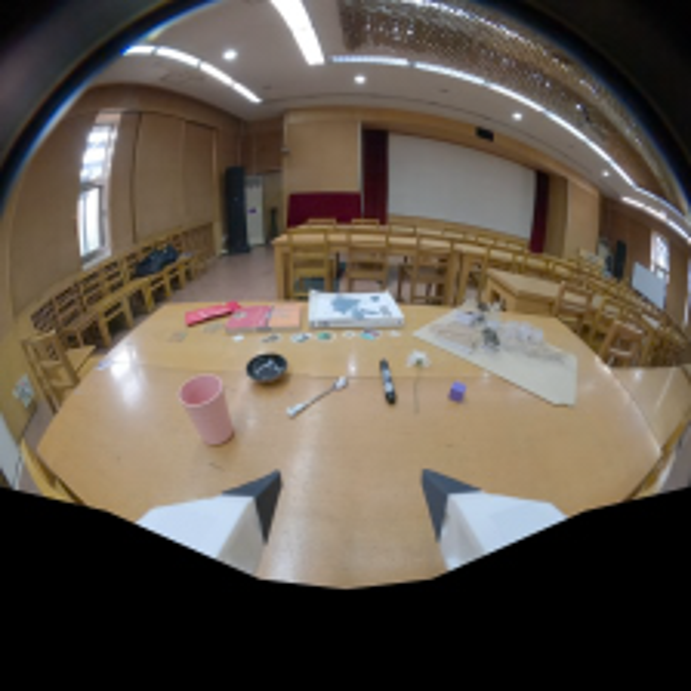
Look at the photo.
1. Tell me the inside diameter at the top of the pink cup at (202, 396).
0.072 meters
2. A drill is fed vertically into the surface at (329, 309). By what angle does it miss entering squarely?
2°
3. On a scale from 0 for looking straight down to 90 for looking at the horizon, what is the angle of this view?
59°
